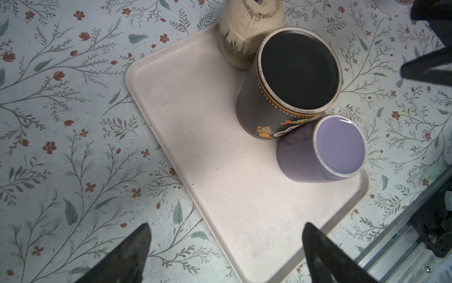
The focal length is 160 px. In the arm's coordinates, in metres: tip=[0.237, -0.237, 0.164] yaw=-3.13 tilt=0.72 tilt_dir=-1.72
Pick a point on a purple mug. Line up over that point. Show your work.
Purple mug: at (320, 152)
Where the gripper would land: (211, 201)
Error right in the image ≈ 0.123 m
Error up in the image ≈ 0.058 m
Image right, in the arm's axes = (cos(yaw), sin(yaw)) = (cos(-3.13), sin(-3.13)) = (-1.000, -0.012)
Image up, in the arm's axes = (-sin(yaw), cos(yaw)) = (0.012, -1.000)
Move = error right × image right + error up × image up = 0.123 × (-1.000, -0.012) + 0.058 × (0.012, -1.000) = (-0.122, -0.059) m
Target = tip + move = (0.237, -0.237) + (-0.122, -0.059) = (0.115, -0.296) m
Distance to move = √((-0.122)² + (-0.059)²) = 0.136 m
Lined up before the move (within 0.02 m)? 0.136 ≥ 0.02, so no
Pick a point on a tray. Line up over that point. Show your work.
Tray: at (256, 208)
Where the gripper would land: (211, 201)
Error right in the image ≈ 0.070 m
Error up in the image ≈ -0.011 m
Image right, in the arm's axes = (cos(yaw), sin(yaw)) = (cos(-3.13), sin(-3.13)) = (-1.000, -0.012)
Image up, in the arm's axes = (-sin(yaw), cos(yaw)) = (0.012, -1.000)
Move = error right × image right + error up × image up = 0.070 × (-1.000, -0.012) + (-0.011) × (0.012, -1.000) = (-0.070, 0.010) m
Target = tip + move = (0.237, -0.237) + (-0.070, 0.010) = (0.167, -0.227) m
Distance to move = √((-0.070)² + 0.010²) = 0.071 m
Lined up before the move (within 0.02 m)? 0.071 ≥ 0.02, so no
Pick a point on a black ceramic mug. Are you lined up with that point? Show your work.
Black ceramic mug: at (291, 89)
Where the gripper would land: (211, 201)
Error right in the image ≈ 0.076 m
Error up in the image ≈ 0.117 m
Image right, in the arm's axes = (cos(yaw), sin(yaw)) = (cos(-3.13), sin(-3.13)) = (-1.000, -0.012)
Image up, in the arm's axes = (-sin(yaw), cos(yaw)) = (0.012, -1.000)
Move = error right × image right + error up × image up = 0.076 × (-1.000, -0.012) + 0.117 × (0.012, -1.000) = (-0.075, -0.118) m
Target = tip + move = (0.237, -0.237) + (-0.075, -0.118) = (0.162, -0.355) m
Distance to move = √((-0.075)² + (-0.118)²) = 0.140 m
Lined up (within 0.02 m)? 0.140 ≥ 0.02, so no
